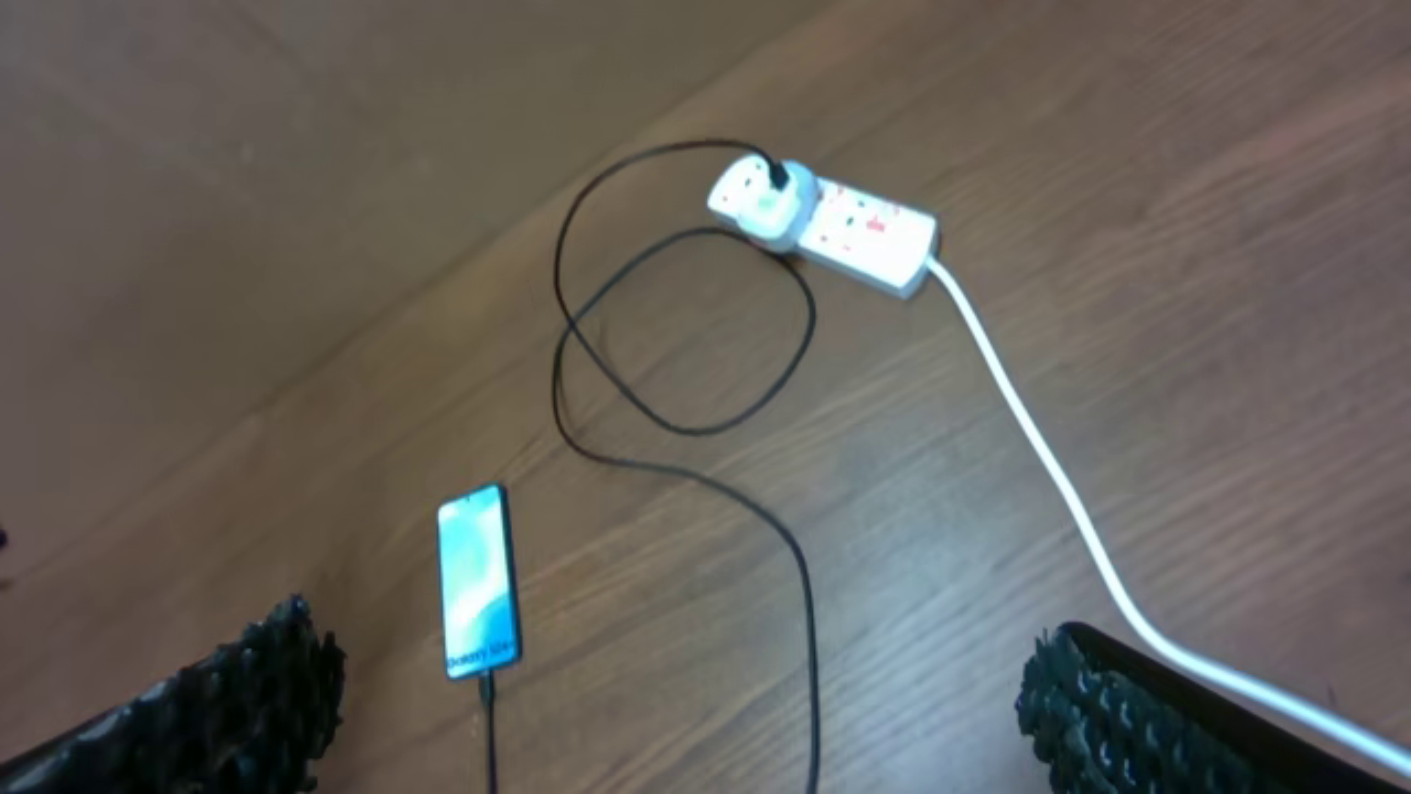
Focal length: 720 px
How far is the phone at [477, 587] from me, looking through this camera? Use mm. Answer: Looks like 625 mm.
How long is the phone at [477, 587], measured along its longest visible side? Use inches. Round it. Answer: Roughly 6 in.
